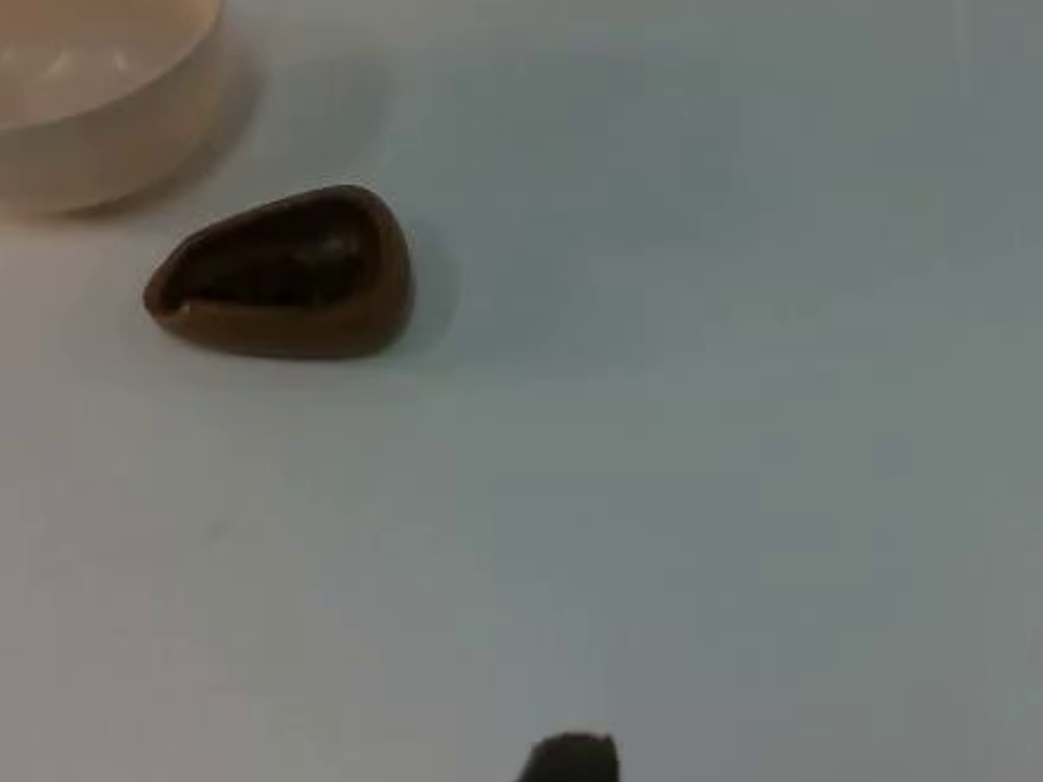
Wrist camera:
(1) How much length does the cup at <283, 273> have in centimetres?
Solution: 9.2
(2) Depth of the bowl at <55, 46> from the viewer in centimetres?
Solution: 62.6
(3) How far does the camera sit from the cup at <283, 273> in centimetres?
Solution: 53.4
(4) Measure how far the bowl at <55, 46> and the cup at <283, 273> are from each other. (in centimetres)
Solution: 18.7
